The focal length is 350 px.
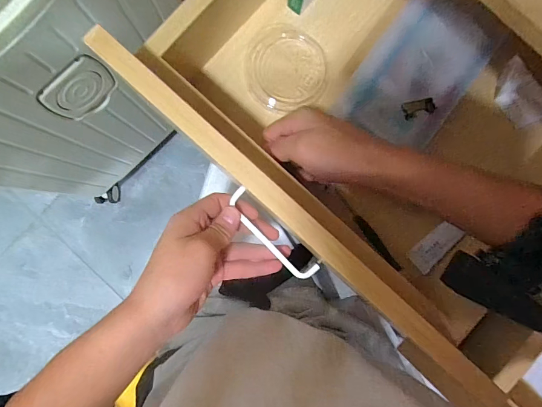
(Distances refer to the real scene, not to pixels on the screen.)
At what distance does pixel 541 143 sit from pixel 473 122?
0.270ft

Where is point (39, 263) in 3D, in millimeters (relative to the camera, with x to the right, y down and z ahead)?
(-643, 165, 949)

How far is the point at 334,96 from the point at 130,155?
0.578m

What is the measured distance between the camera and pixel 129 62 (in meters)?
0.238

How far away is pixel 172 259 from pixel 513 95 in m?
0.388

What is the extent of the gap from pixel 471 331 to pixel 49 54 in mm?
535

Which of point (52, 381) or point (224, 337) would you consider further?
point (224, 337)

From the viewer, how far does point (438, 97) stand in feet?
1.193

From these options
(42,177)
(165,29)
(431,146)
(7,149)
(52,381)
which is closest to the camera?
(52,381)

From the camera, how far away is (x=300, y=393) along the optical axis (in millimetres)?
260

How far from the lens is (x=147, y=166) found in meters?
0.945

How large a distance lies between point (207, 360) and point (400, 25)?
0.372m

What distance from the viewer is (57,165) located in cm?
61.3

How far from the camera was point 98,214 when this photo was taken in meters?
0.934

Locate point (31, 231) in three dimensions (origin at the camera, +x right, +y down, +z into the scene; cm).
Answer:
(-64.9, 7.5, 92.6)

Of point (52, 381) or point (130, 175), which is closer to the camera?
point (52, 381)

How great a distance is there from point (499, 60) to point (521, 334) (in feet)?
0.919

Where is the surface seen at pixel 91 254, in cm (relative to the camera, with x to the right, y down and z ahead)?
(-49.1, 13.8, 93.5)

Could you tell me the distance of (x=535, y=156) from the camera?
1.229ft

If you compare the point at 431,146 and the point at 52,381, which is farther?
the point at 431,146

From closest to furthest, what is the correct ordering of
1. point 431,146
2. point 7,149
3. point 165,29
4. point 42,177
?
1. point 165,29
2. point 431,146
3. point 7,149
4. point 42,177

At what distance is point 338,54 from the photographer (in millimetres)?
371

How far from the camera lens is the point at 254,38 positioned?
36.7 centimetres
